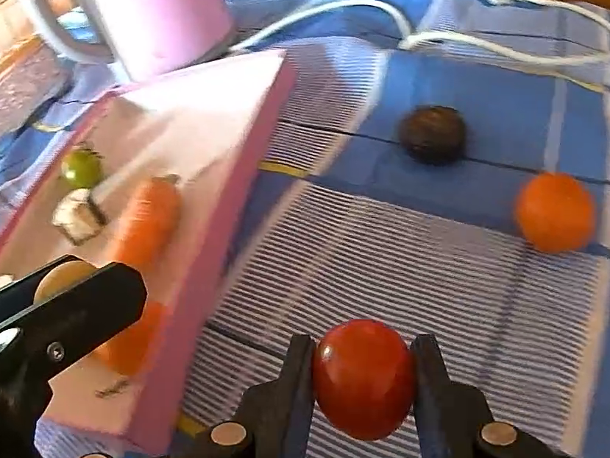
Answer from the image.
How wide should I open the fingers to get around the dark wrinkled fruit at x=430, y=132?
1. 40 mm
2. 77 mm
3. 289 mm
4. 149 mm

1.

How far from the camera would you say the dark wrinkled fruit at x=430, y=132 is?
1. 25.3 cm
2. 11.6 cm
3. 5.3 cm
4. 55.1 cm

1.

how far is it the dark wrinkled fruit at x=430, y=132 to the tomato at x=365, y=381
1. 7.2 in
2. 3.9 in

1.

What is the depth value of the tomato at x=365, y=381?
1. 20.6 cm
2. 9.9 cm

2.

